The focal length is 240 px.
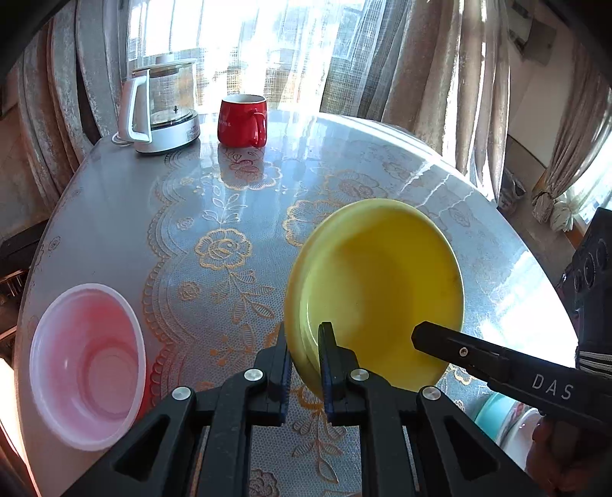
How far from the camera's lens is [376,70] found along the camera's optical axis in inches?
27.08

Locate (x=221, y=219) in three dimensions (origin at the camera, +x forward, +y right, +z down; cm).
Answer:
(25.1, -9.3, -5.4)

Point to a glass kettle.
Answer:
(163, 109)

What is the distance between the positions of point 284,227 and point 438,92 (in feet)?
3.00

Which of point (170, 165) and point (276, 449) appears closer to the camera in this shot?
point (276, 449)

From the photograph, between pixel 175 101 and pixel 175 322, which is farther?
pixel 175 101

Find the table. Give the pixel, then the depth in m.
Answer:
(214, 214), 0.253 m

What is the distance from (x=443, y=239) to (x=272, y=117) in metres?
0.54

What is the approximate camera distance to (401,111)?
0.77m

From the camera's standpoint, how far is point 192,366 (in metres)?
0.15

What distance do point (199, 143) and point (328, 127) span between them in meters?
0.32

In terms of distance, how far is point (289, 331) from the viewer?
97 mm

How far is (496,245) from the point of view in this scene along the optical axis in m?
0.35

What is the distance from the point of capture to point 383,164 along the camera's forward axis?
42.8cm

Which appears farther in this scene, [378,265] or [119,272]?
[119,272]

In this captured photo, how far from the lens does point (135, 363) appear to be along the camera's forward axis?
139 mm

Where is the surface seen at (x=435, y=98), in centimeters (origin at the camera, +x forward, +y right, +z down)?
(64.4, 52.2, -66.9)

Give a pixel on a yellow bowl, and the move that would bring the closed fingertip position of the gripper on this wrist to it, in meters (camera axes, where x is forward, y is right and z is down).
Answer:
[377, 291], offset (0.017, 0.048, -0.019)

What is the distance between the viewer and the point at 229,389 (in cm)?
6.8

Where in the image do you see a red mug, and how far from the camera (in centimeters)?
(242, 121), 31.4 centimeters

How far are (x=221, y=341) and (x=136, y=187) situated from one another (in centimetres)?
26.6
